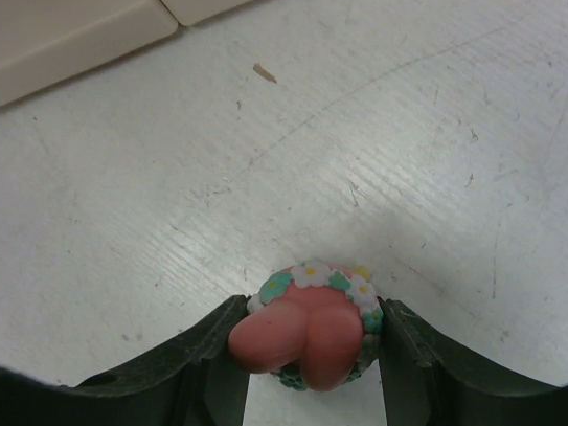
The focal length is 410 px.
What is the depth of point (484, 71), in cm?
16.2
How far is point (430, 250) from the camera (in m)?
0.166
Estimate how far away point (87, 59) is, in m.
0.171
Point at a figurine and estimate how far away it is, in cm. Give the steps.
Position in the image: (310, 332)
Edges: (298, 390), (313, 262)
Size in the image = √((313 − 298)² + (390 − 262)²) = 129 px
Real size ≈ 3.9 cm
Depth = focal length × real size ÷ size in the image = 410 × 3.9 ÷ 129 = 12.4 cm
